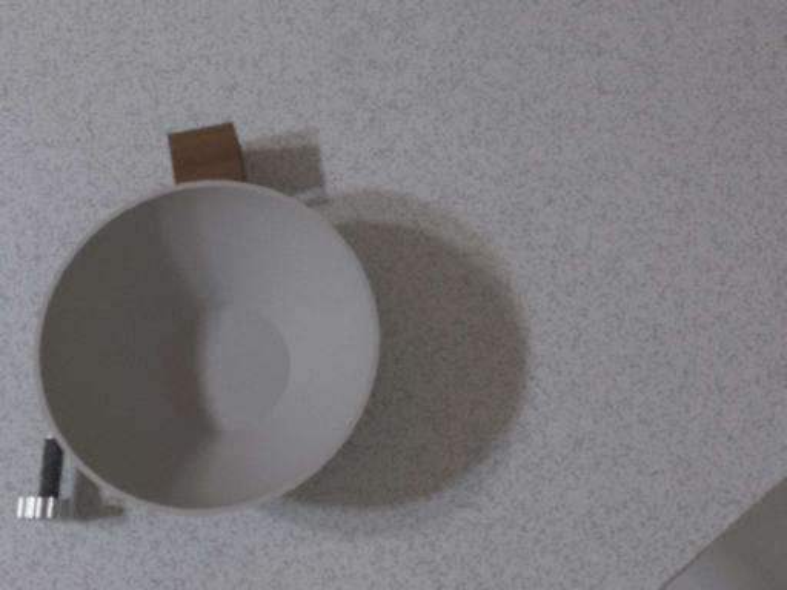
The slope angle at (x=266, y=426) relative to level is 39°.
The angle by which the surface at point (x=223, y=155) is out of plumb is 90°.
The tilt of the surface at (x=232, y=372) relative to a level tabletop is 0°.
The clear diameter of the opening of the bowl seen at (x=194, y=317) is 13 cm.
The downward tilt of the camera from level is 73°.
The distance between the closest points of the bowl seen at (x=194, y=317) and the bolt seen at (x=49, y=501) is 2 cm.
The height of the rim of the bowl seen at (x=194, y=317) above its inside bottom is 5 cm.
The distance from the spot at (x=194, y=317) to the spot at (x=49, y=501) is 10 cm.
